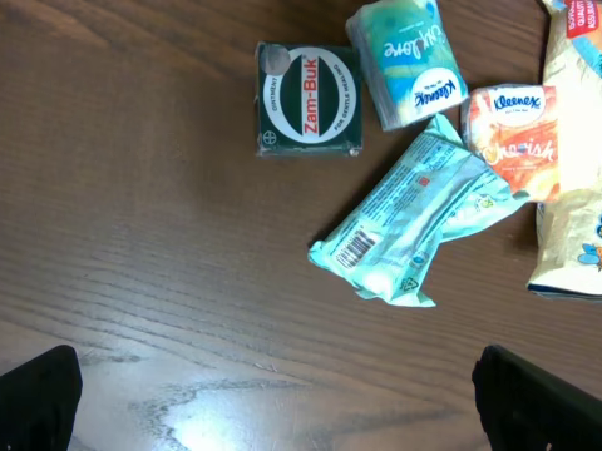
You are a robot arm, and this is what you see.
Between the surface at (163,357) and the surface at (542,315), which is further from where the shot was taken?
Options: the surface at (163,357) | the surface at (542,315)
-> the surface at (542,315)
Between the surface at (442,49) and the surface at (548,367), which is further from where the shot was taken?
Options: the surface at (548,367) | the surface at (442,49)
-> the surface at (548,367)
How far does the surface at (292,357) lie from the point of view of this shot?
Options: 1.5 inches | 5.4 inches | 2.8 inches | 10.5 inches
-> 10.5 inches
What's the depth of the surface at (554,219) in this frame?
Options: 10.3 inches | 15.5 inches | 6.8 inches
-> 10.3 inches
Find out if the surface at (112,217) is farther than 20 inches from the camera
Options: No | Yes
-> No
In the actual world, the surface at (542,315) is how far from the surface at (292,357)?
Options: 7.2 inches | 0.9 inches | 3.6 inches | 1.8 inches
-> 7.2 inches
